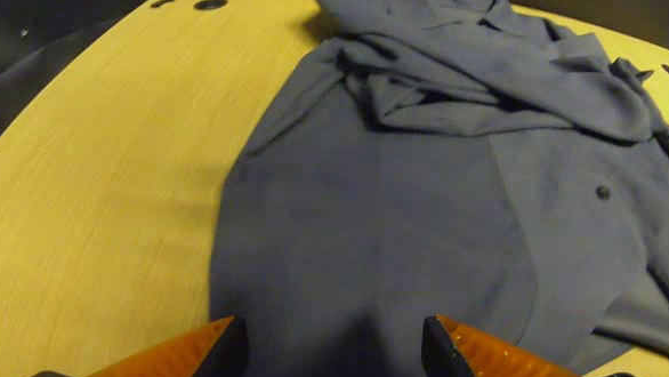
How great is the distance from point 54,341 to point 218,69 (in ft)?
1.014

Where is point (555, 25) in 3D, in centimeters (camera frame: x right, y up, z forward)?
(32.5, 26.3, 41.3)

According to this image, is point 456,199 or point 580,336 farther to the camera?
point 456,199

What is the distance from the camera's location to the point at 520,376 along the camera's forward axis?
0.291ft

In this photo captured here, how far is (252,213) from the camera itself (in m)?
0.224

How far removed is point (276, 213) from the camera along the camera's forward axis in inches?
8.85

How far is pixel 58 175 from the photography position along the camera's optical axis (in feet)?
0.786

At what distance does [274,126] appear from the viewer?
275 mm

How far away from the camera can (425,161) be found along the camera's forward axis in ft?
0.833

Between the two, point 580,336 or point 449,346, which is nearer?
point 449,346

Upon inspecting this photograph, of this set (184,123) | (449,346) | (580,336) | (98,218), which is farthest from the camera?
(184,123)

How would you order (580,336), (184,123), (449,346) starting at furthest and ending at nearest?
(184,123) → (580,336) → (449,346)

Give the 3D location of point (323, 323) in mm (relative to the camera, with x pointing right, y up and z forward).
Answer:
(-6, -81, 179)

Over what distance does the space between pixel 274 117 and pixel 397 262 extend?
15.9cm

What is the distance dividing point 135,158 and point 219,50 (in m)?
0.182

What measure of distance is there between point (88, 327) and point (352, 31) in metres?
0.329

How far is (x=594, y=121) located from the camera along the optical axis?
0.261 meters

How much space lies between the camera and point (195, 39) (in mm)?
379

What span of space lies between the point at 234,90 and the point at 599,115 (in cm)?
33.9

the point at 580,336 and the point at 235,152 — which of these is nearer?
the point at 580,336

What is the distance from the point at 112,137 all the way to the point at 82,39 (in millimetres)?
461

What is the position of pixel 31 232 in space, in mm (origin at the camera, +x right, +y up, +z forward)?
(-227, -43, 203)

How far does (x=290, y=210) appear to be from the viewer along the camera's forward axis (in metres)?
0.225
